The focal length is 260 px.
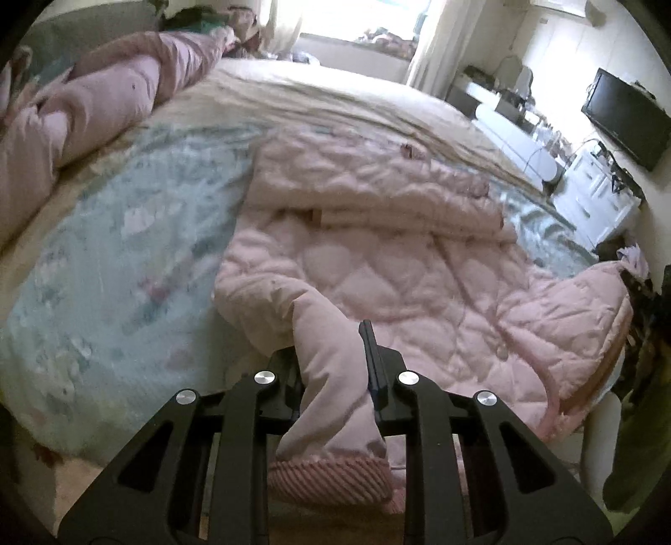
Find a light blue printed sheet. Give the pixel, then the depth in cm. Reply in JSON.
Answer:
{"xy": [125, 260], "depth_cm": 25.9}

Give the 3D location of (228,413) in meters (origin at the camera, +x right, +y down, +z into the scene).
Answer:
(-0.029, 0.040, 0.059)

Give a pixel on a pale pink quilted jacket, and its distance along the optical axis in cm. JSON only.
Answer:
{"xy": [398, 268], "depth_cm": 30.8}

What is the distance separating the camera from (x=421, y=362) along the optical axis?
221 millimetres

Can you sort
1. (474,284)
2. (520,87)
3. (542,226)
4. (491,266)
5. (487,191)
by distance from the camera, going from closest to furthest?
(474,284) < (491,266) < (487,191) < (542,226) < (520,87)

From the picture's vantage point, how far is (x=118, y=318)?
20.9cm

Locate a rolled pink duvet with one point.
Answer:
(83, 105)

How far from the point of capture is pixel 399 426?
6.2 centimetres

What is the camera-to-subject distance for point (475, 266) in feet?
1.159

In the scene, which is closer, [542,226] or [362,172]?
[362,172]

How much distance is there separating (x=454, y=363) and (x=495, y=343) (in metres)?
0.084

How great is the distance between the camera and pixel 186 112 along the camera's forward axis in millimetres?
556

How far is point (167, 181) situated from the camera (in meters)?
0.373

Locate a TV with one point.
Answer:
(625, 118)

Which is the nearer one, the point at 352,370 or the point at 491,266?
the point at 352,370

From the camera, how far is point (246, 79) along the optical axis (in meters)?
0.837

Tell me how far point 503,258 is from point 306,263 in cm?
34.4

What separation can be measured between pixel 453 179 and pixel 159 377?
53.4cm

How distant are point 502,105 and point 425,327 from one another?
94.46 inches

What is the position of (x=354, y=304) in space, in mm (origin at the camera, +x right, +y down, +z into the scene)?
(20, 37, 259)

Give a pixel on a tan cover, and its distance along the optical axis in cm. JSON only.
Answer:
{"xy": [335, 97], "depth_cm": 81.8}

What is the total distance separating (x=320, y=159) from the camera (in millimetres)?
360
